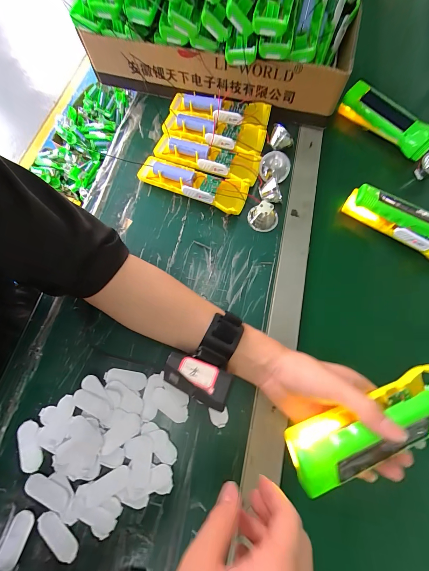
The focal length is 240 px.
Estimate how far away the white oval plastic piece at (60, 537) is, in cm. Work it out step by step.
Opposite edges: (41, 515), (74, 560)
True size ≈ 5.6 cm
Apparent size = √((74 − 41)² + (560 − 515)²) = 56 px
Depth = focal length × true size / apparent size = 240 × 5.6 / 56 = 24.0 cm
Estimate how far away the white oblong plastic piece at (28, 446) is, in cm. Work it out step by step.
Opposite edges: (27, 421), (33, 473)
True size ≈ 5.7 cm
Apparent size = √((33 − 27)² + (473 − 421)²) = 52 px
Depth = focal length × true size / apparent size = 240 × 5.7 / 52 = 26.3 cm
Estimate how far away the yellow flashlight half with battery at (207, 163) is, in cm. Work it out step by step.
Opposite edges: (157, 142), (258, 172)
True size ≈ 16.2 cm
Apparent size = √((258 − 157)² + (172 − 142)²) = 105 px
Depth = focal length × true size / apparent size = 240 × 16.2 / 105 = 37.0 cm
